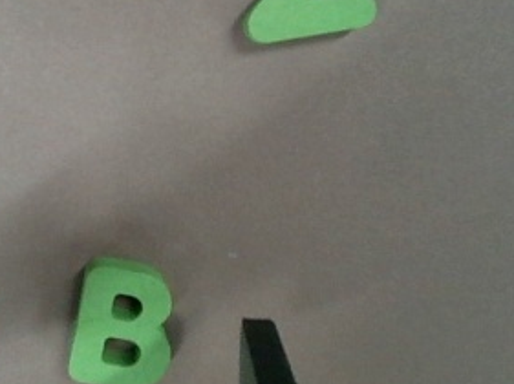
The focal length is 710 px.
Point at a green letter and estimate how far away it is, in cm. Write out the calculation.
Pixel: (121, 352)
Endpoints: (78, 317), (164, 331)
Apparent size = √((164 - 78)² + (331 - 317)²) = 87 px
Physical size ≈ 2.2 cm
Distance from the camera = focal length · physical size / apparent size = 710 · 2.2 / 87 = 18.0 cm
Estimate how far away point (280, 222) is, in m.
0.18
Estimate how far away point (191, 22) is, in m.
0.18
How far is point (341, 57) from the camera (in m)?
0.18
